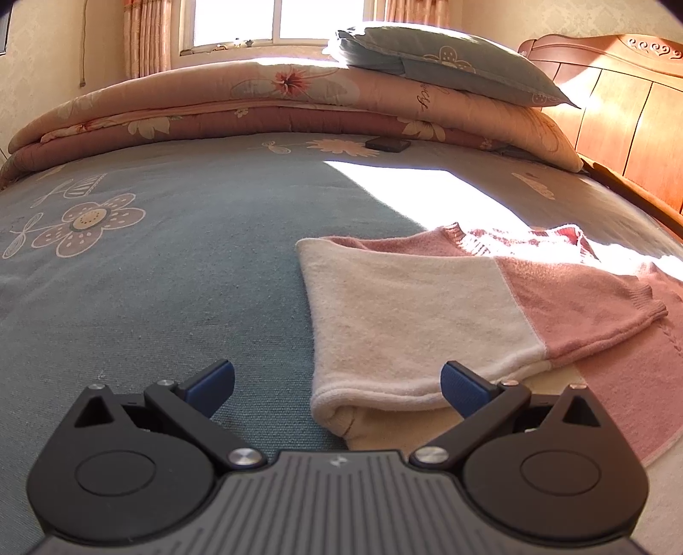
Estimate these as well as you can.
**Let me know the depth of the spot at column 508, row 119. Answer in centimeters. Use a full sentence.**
The spot at column 508, row 119 appears at a camera distance of 70.8 cm.

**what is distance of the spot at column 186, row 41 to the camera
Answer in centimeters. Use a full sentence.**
The camera is separated from the spot at column 186, row 41 by 164.2 cm.

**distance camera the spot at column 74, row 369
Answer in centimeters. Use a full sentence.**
The camera sees the spot at column 74, row 369 at a depth of 14.4 cm.

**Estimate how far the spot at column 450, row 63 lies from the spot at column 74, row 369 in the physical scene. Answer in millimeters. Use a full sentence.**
The spot at column 74, row 369 and the spot at column 450, row 63 sit about 893 mm from each other.

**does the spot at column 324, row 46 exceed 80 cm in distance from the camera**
yep

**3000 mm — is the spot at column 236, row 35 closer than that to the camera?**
yep

